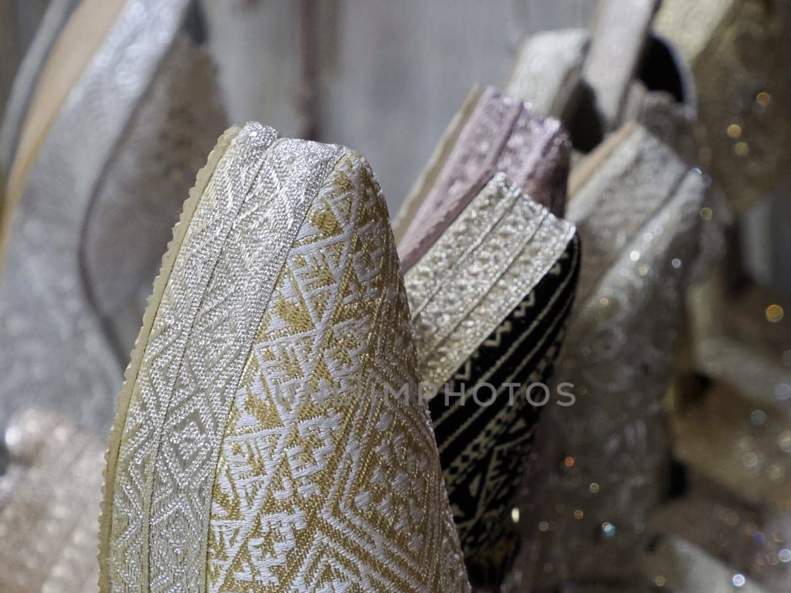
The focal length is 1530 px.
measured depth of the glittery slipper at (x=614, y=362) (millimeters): 510
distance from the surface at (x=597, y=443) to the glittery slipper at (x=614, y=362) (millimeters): 31
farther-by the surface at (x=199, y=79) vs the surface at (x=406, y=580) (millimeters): 187
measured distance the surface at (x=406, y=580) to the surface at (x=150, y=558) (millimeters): 63
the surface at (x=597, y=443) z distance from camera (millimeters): 524
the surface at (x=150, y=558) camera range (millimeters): 373
